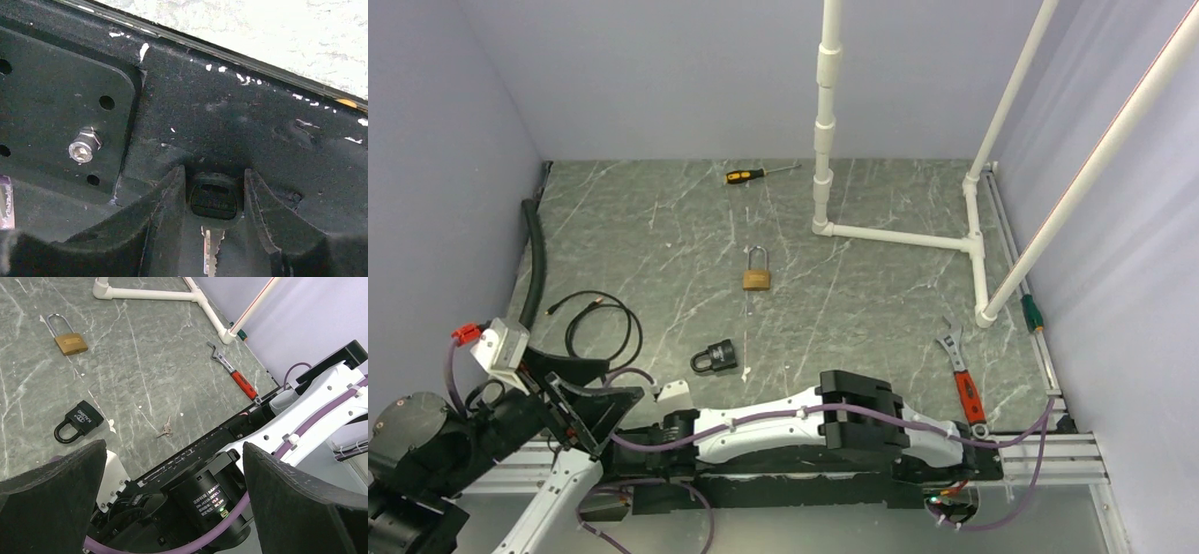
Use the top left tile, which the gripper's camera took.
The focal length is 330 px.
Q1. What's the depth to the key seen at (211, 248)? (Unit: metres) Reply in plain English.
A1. The estimated depth of the key seen at (211, 248) from the camera is 0.163 metres.

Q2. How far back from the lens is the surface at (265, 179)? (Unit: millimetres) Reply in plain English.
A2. The camera sees the surface at (265, 179) at a depth of 145 millimetres.

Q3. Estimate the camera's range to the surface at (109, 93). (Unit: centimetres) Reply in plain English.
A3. Looking through the camera, the surface at (109, 93) is about 13.2 centimetres away.

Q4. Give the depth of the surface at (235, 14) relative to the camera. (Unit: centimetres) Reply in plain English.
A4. Seen from the camera, the surface at (235, 14) lies at a depth of 11.5 centimetres.

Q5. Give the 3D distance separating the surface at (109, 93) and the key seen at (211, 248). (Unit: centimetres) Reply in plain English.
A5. Taking depth into account, the surface at (109, 93) and the key seen at (211, 248) are 8.8 centimetres apart.

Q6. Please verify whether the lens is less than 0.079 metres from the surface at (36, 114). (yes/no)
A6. no

